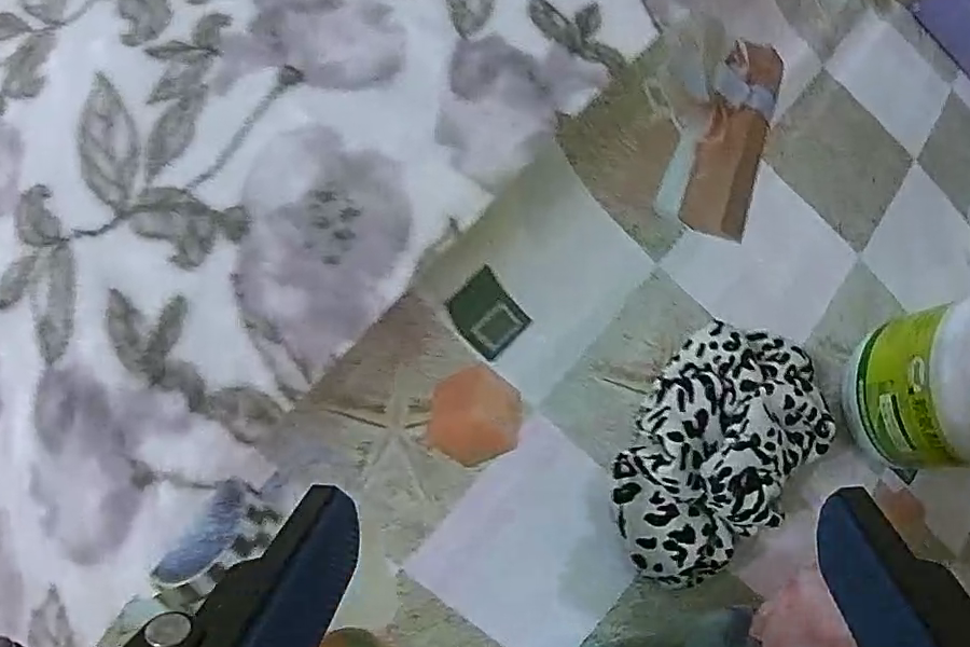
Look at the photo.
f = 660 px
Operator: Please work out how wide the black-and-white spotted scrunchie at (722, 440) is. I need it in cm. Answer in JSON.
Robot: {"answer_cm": 5}
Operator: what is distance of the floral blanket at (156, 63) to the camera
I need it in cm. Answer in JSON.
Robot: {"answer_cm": 20}
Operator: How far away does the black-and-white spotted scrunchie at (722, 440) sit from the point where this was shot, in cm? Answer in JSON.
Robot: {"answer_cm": 19}
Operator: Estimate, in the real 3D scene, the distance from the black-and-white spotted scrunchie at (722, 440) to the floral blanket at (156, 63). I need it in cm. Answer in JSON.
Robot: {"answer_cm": 24}
